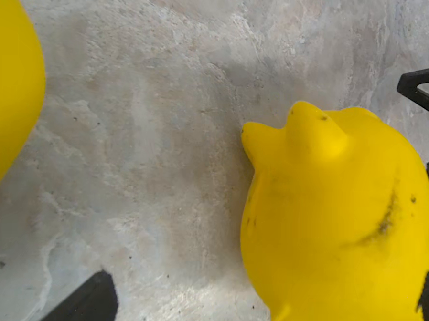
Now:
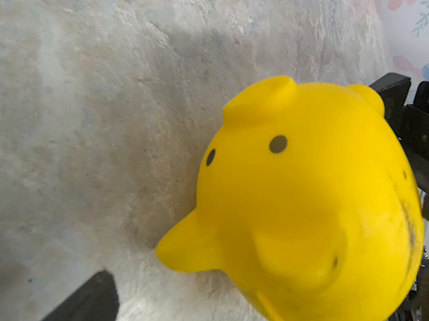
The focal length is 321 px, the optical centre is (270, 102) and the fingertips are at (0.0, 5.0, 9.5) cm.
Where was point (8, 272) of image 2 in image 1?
[117, 251]
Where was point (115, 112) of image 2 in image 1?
[184, 138]
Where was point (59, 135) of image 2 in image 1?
[146, 159]
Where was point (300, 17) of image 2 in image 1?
[359, 24]
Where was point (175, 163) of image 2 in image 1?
[230, 174]
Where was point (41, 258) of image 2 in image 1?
[136, 243]
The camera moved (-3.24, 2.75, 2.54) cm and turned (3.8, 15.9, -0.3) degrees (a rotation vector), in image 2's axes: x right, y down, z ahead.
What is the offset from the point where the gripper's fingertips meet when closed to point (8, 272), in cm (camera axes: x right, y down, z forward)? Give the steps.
Same point in image 1: (117, 251)
Lens distortion: small, but non-square pixels can throw off triangulation
Depth ≈ 10.0 cm
Right of the camera ≈ -8.2 cm
Down from the camera ≈ 5.0 cm
From the fingertips = (right, down, depth) − fingertips = (-8.2, 5.0, 10.0) − (0.0, 5.0, 9.5) = (-8.2, 0.0, 0.5) cm
Between the fingers? no
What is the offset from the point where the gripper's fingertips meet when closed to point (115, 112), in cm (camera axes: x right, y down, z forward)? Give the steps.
Same point in image 1: (184, 138)
Lens distortion: small
With the camera's turn undone = (184, 138) rotated by (-3.8, -15.9, 0.3) degrees = (76, 165)
Shift in y = 165 − 112 = 53 px
Pixels from centre = 165 − 102 = 63 px
Depth = (focal length × move down − pixels from centre × move ahead) ÷ shift = (321 × 2.75 − 63 × 2.54) ÷ 53 = (882.75 − 160.02) ÷ 53 = 722.73 ÷ 53 = 13.6 cm
Right of the camera = (x − centre x) × depth ÷ focal length = (115 − 270) × 13.6 ÷ 321 = -6.6 cm
Down from the camera = (y − centre y) × depth ÷ focal length = (112 − 102) × 13.6 ÷ 321 = 0.4 cm
From the fingertips = (right, down, depth) − fingertips = (-6.6, 0.4, 13.6) − (0.0, 5.0, 9.5) = (-6.6, -4.6, 4.1) cm
Between the fingers? no
